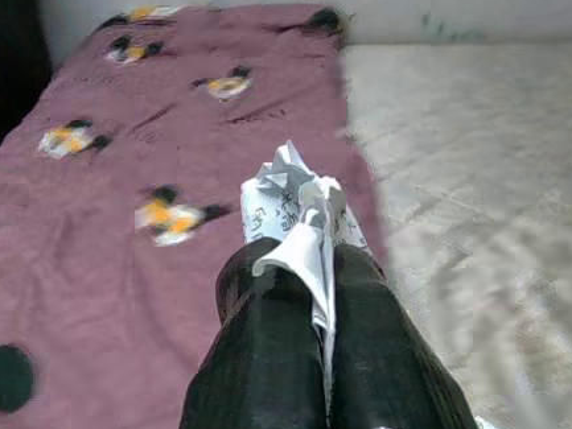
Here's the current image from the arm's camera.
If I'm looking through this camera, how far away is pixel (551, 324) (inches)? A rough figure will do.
23 inches
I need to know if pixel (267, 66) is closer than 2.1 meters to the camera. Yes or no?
Yes
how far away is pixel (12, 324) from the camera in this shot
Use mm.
545 millimeters
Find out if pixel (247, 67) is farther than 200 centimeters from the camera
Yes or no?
No
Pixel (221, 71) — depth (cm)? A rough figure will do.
110 centimeters
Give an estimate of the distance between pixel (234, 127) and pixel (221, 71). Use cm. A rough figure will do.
24 centimeters
